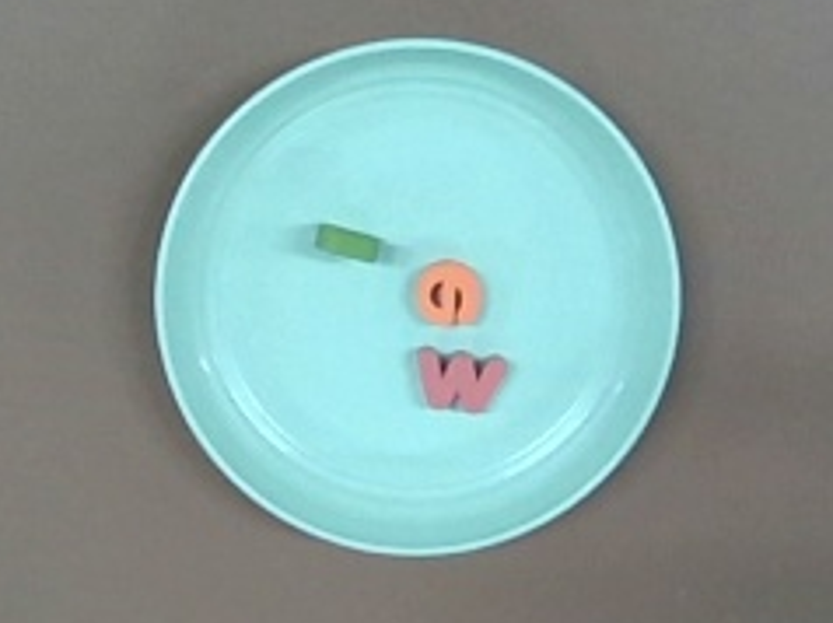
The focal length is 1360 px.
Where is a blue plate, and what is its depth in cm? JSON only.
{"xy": [439, 148], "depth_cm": 51.4}
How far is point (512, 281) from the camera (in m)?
0.532
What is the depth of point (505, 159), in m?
0.515
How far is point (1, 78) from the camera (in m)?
0.507
